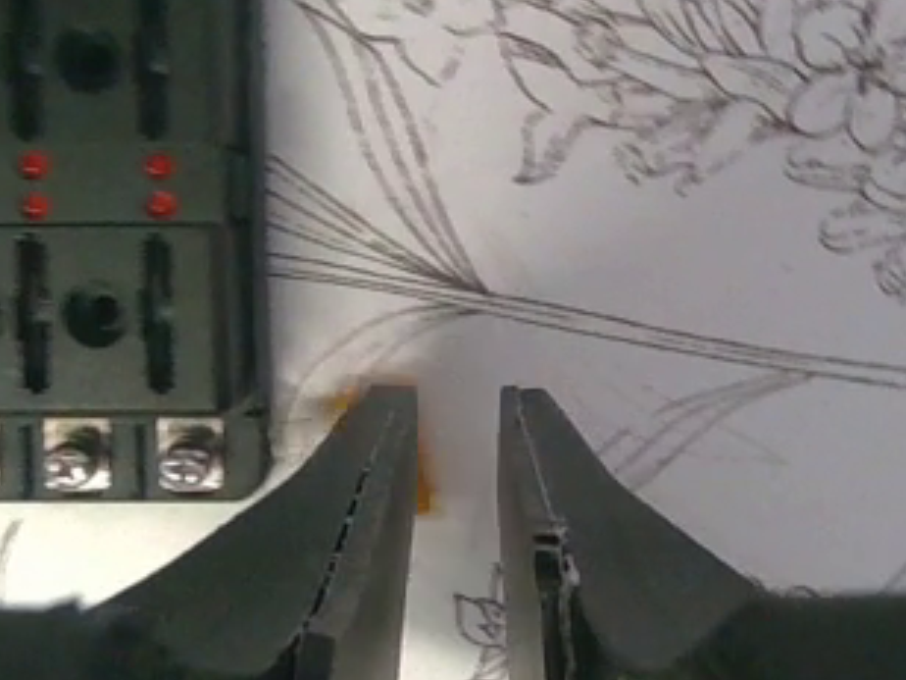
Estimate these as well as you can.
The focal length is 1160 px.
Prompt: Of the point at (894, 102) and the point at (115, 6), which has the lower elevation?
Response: the point at (894, 102)

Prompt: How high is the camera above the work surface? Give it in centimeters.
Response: 15.8 cm

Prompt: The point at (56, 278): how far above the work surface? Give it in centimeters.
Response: 2.0 cm

